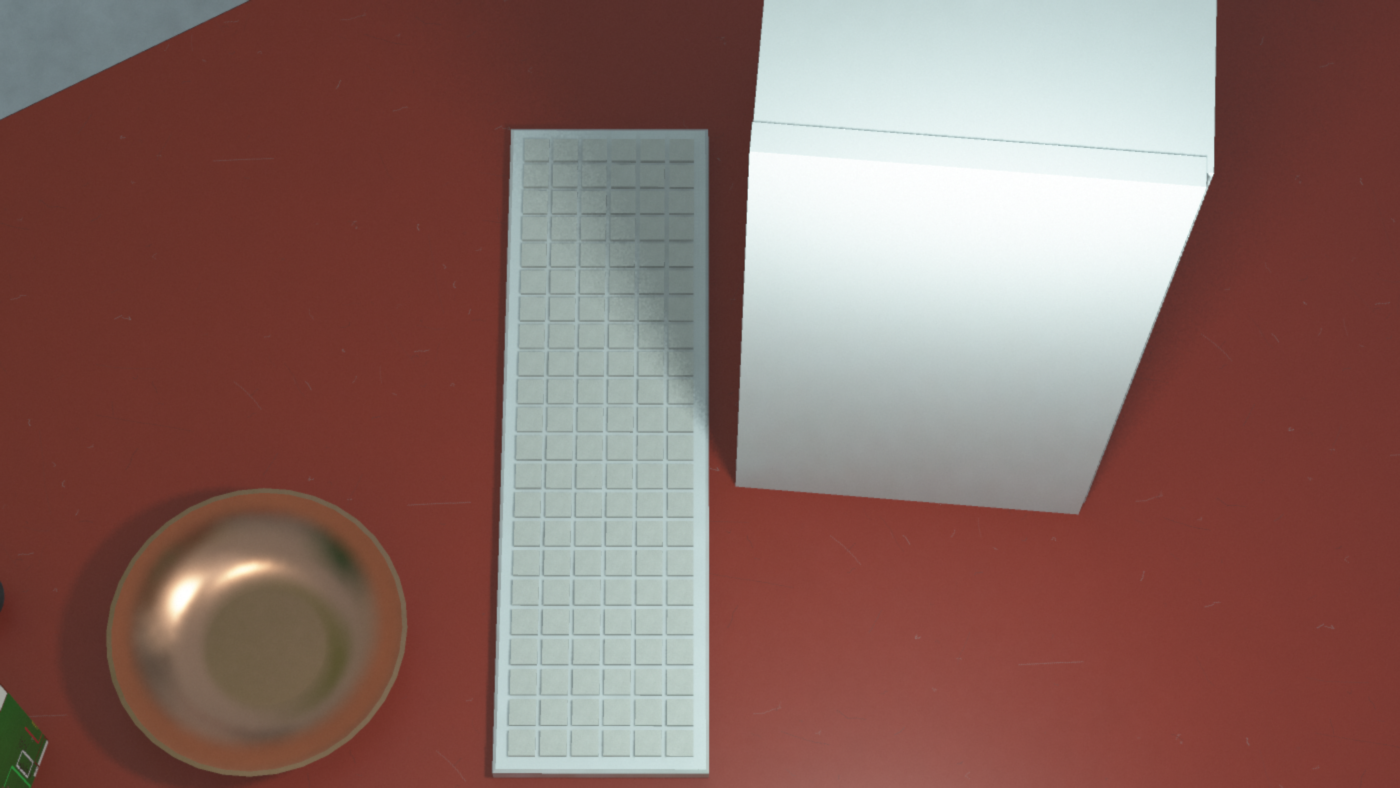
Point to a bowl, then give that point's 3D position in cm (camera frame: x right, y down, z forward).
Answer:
(256, 632), at (-27.3, 14.7, 167.8)

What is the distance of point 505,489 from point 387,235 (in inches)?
7.89

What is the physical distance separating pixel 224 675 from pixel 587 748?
9.00 inches

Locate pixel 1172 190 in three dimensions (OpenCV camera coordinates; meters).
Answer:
(0.224, -0.096, 1.293)

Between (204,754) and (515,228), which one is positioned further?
(515,228)

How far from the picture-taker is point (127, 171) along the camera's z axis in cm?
180.1

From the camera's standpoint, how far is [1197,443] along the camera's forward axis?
1.731 m

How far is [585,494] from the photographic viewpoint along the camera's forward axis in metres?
1.698

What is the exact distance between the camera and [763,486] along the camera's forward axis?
5.625 feet

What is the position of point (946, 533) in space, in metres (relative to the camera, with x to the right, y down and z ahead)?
(0.154, 0.087, 1.707)

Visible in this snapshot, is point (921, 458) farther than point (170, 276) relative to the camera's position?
No

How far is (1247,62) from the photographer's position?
1834mm

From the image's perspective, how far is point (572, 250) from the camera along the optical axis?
1.761 metres

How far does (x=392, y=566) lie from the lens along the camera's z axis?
165.6 cm

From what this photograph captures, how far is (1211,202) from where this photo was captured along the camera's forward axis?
70.65 inches

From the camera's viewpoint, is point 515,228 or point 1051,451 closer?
point 1051,451

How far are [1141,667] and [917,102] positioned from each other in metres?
0.510

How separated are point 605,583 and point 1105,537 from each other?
0.314 meters
